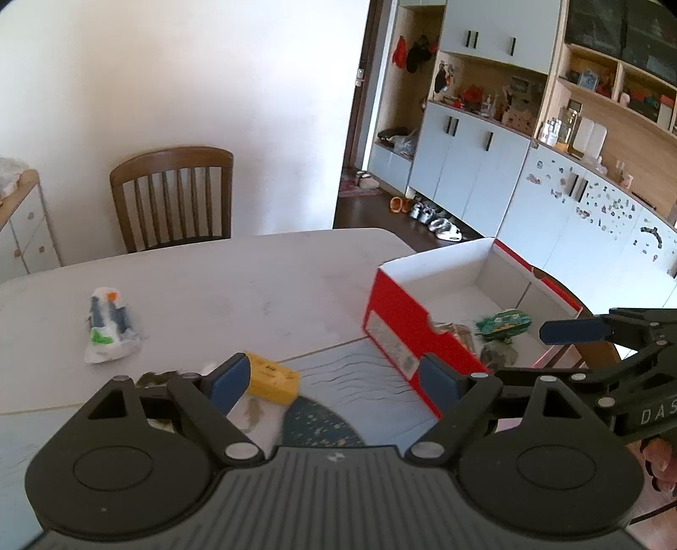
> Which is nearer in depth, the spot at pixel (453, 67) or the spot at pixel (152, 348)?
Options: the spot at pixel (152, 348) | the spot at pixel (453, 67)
the spot at pixel (152, 348)
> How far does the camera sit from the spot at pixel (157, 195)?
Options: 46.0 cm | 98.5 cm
98.5 cm
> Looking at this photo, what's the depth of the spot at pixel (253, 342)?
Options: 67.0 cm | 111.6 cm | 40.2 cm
40.2 cm
